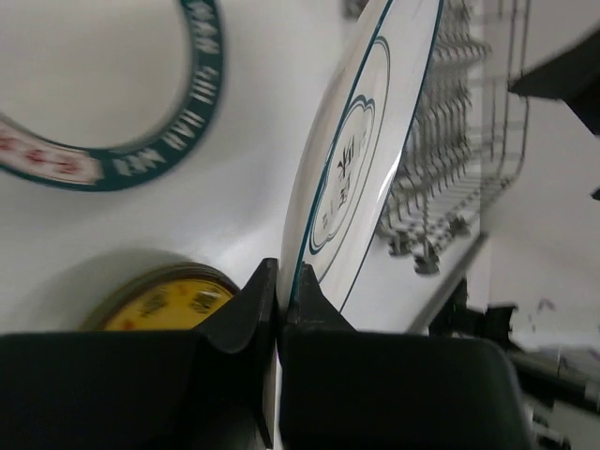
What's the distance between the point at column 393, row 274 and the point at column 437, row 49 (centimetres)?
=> Approximately 34.8 centimetres.
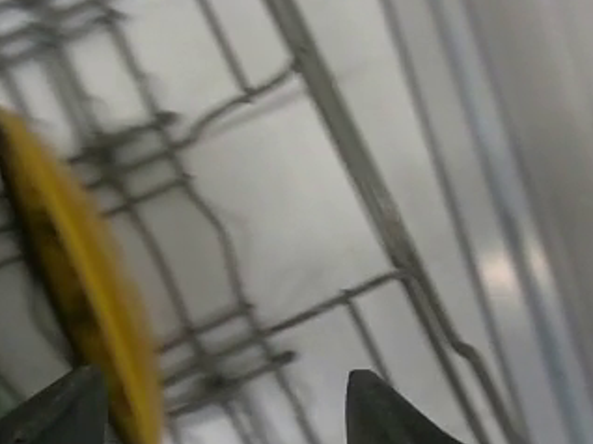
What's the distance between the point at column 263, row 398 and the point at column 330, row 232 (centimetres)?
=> Approximately 8.8 centimetres.
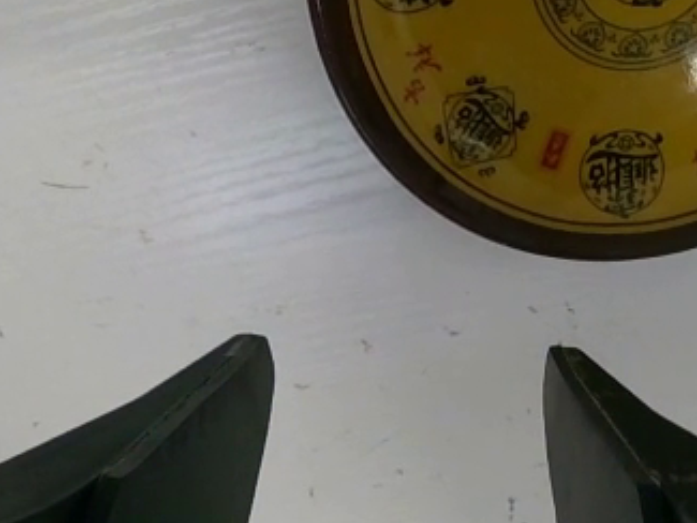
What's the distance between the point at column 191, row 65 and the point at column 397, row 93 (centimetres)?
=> Approximately 5.4 centimetres.
